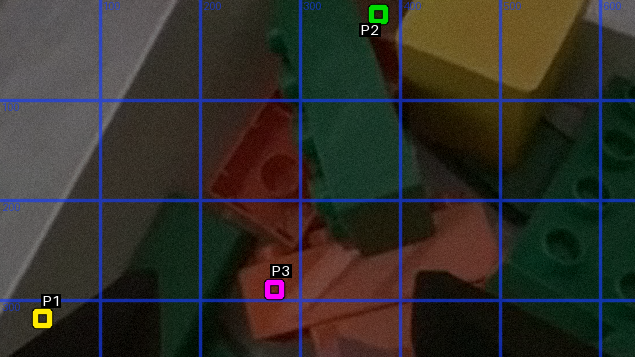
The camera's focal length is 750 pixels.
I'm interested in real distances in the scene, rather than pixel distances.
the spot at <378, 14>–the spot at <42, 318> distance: 121 mm
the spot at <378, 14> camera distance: 211 mm
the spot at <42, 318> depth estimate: 171 mm
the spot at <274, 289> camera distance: 193 mm
